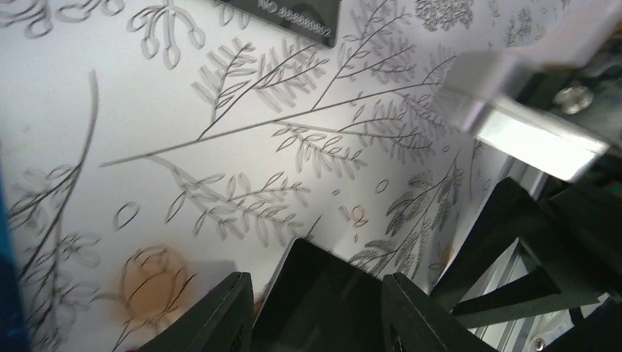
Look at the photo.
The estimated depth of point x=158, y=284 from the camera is 8.5 centimetres.
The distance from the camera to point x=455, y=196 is 16.1 centimetres.
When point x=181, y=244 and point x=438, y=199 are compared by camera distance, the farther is point x=438, y=199.
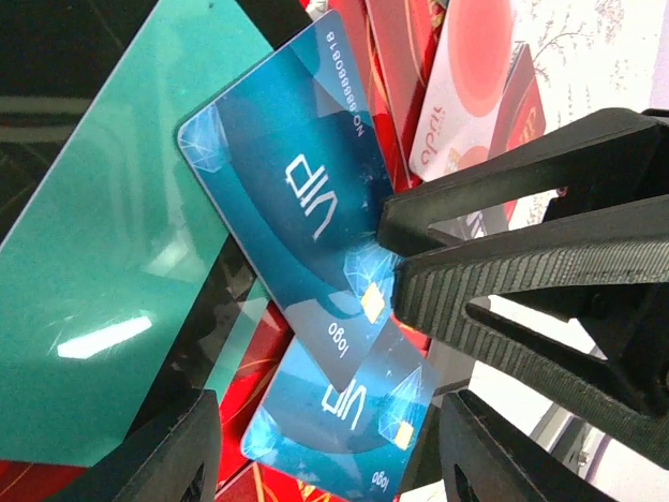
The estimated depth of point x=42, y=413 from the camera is 7.2 centimetres.
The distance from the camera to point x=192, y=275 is 9.0 centimetres.
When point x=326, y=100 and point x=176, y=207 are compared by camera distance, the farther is point x=326, y=100.
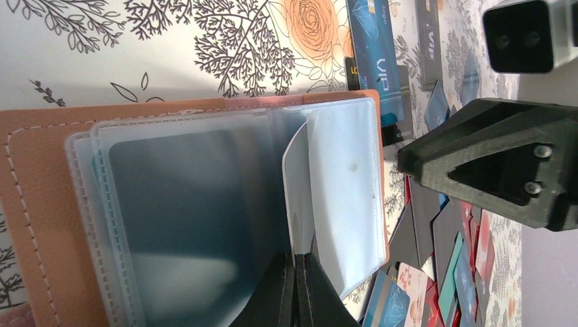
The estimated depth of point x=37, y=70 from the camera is 6.8 centimetres.
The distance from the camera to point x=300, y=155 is 11.2 centimetres.
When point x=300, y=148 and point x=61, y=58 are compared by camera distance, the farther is point x=300, y=148.
